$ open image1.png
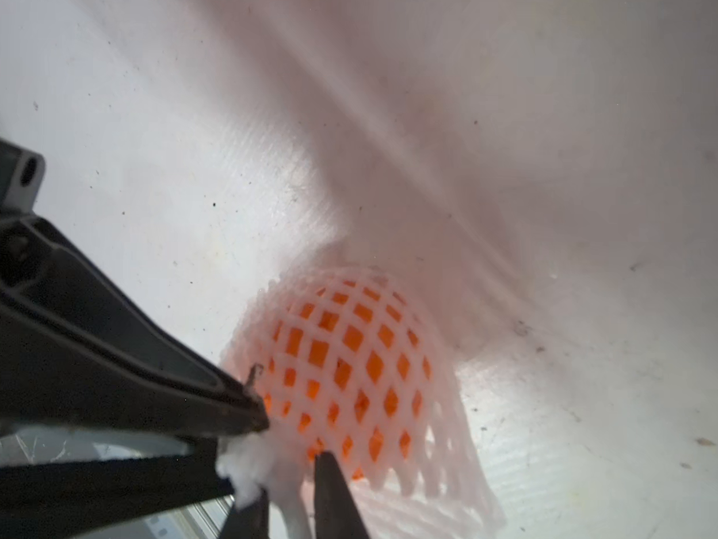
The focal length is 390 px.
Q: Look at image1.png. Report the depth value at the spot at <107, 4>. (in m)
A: The distance between the lens and the spot at <107, 4> is 0.165 m.
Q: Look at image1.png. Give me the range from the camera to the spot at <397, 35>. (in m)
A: The spot at <397, 35> lies at roughly 0.128 m from the camera.
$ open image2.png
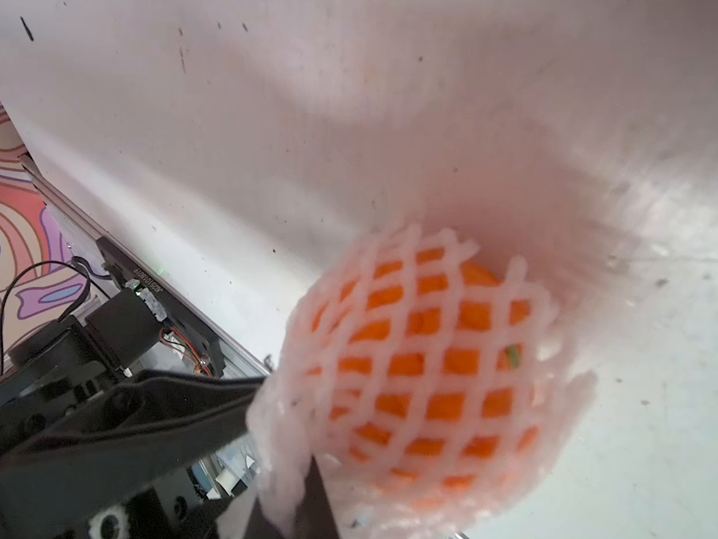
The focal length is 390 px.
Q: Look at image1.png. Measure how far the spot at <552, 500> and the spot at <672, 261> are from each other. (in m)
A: A string stretched from the spot at <552, 500> to the spot at <672, 261> would measure 0.093 m.
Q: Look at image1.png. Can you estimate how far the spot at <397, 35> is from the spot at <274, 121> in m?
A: As the crow flies, the spot at <274, 121> to the spot at <397, 35> is 0.056 m.
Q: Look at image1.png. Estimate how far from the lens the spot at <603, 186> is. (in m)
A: The distance between the camera and the spot at <603, 186> comes out to 0.123 m.
